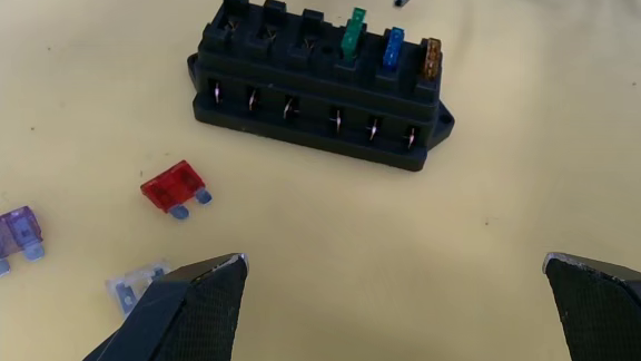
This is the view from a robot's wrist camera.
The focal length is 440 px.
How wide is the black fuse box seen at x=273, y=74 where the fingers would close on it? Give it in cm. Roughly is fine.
Close to 5 cm.
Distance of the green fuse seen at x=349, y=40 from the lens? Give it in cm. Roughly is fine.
Somewhere near 17 cm.
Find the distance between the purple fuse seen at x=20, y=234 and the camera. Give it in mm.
I'd say 150 mm.
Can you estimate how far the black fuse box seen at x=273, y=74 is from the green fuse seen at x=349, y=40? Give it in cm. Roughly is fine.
~3 cm
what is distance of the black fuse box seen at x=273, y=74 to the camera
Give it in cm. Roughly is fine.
The depth is 17 cm.
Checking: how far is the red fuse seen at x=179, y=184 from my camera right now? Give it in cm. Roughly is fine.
Maybe 17 cm.
